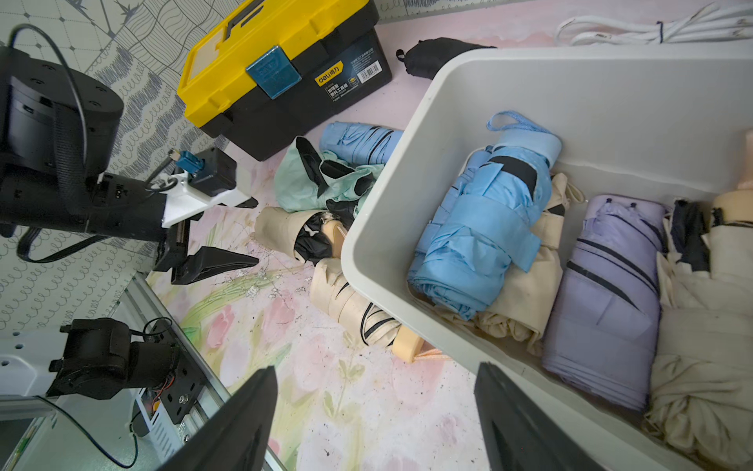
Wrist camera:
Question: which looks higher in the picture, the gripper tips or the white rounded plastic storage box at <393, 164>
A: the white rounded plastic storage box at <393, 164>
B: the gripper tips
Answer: A

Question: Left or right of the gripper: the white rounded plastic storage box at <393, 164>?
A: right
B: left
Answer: A

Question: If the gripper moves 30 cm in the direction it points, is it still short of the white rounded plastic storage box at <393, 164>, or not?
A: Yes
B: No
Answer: B

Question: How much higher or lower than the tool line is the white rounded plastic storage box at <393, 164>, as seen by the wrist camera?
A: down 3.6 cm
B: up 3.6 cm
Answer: B

